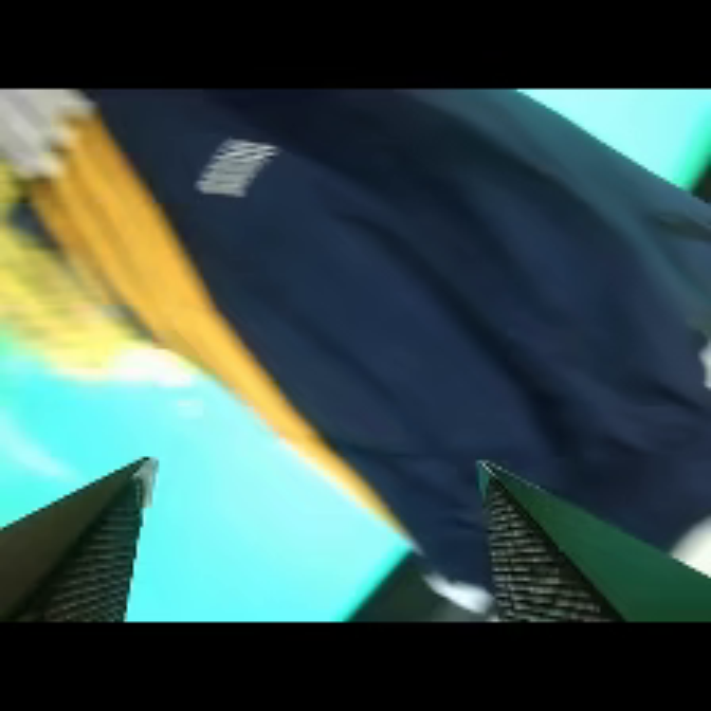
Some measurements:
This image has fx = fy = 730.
| more remote of pixel 220,119 and pixel 141,372 | Pixel 141,372 |
| farther target (pixel 280,198, pixel 147,582) | Pixel 147,582 |
| lens-to-pixel 531,172 distance | 40.0 cm |
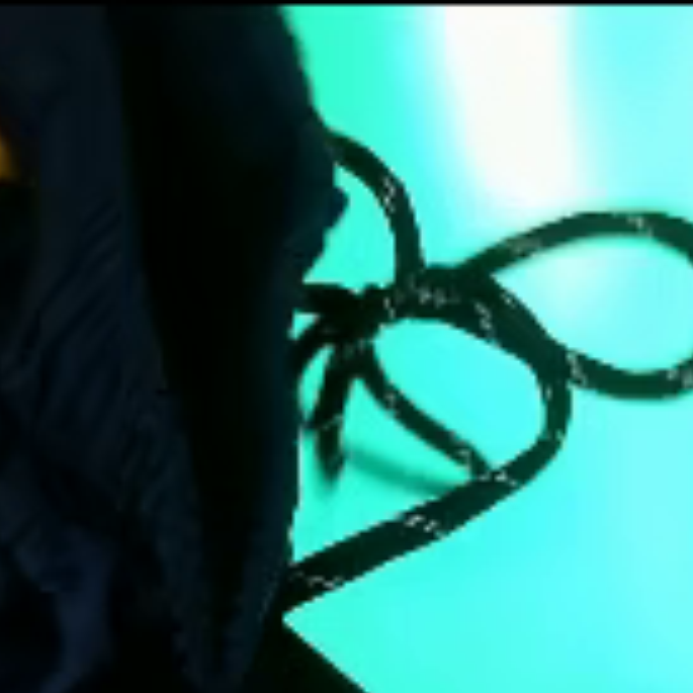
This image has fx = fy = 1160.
| lens-to-pixel 508,235 distance | 21.8 cm |
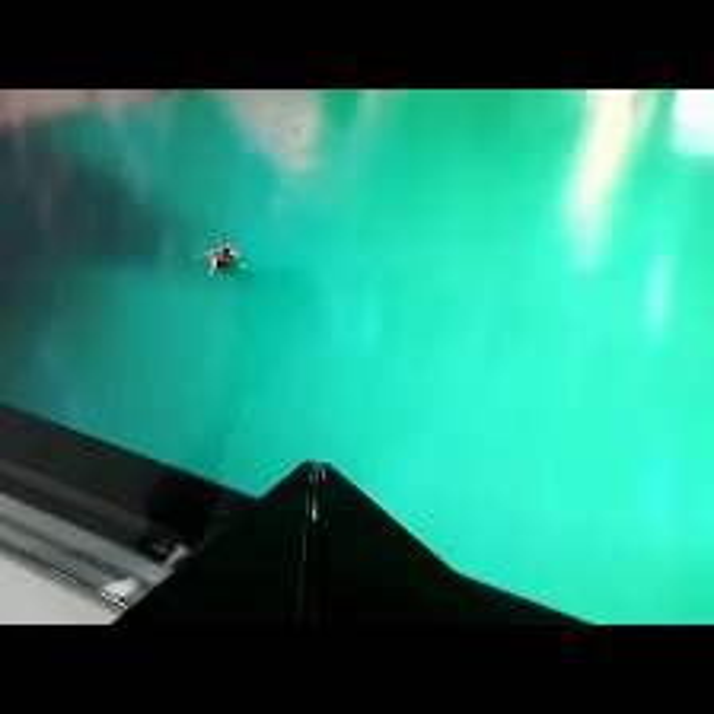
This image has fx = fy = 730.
| lens-to-pixel 231,298 distance | 50.5 cm |
